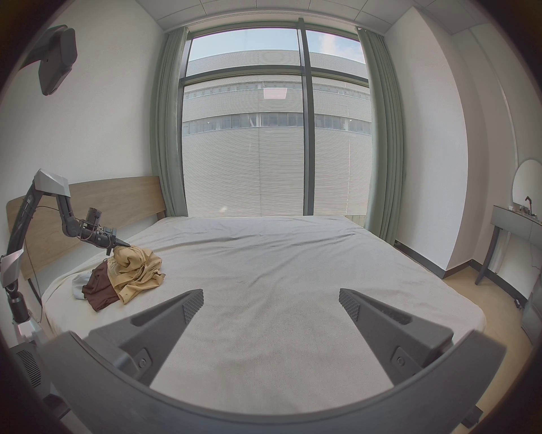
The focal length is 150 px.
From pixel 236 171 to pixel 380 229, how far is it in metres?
1.730

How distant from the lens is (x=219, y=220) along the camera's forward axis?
133.4 centimetres

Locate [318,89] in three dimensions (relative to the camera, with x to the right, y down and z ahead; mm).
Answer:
(500, -1356, 1215)

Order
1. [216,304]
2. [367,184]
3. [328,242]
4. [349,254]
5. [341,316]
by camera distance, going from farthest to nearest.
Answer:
[367,184], [328,242], [349,254], [216,304], [341,316]

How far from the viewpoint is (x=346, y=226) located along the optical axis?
1.127m

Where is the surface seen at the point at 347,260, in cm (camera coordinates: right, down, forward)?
(37.2, 20.9, 65.1)

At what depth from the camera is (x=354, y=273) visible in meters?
0.551

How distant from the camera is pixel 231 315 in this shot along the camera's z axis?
0.387 m

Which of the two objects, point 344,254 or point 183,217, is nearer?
point 344,254

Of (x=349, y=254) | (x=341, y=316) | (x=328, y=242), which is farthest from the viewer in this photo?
(x=328, y=242)

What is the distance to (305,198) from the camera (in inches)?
60.30

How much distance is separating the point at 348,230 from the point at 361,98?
1.526 meters

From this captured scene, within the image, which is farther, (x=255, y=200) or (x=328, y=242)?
(x=255, y=200)

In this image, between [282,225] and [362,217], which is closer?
[282,225]

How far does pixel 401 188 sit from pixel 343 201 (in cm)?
72.5

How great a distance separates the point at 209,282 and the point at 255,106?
1642 millimetres

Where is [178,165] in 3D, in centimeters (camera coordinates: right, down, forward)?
(-97.1, -54.4, 134.6)

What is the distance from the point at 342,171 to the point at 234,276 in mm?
1438

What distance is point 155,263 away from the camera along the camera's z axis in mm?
533

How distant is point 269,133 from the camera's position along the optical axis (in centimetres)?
141.3

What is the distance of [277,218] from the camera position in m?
1.405

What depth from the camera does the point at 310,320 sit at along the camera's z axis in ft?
1.175

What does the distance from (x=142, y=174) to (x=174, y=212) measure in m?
0.540
